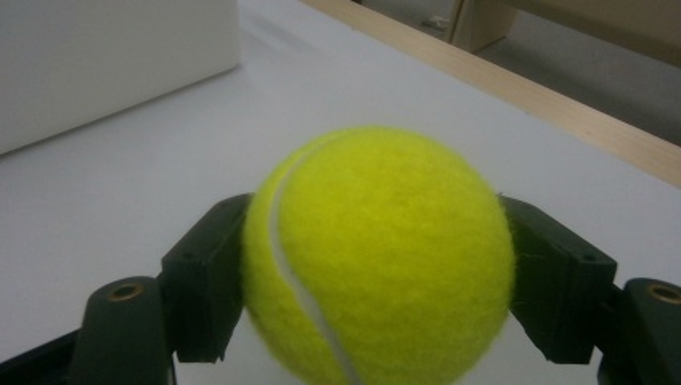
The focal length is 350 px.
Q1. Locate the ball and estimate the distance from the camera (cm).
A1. 378,257, 6.8 cm

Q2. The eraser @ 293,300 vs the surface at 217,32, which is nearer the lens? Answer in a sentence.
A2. The camera can't see the eraser from here.

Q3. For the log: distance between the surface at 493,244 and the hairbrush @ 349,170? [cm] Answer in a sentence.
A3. I can't tell, because I don't see any hairbrush.

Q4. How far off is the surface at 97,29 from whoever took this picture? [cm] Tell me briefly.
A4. About 21.1 cm.

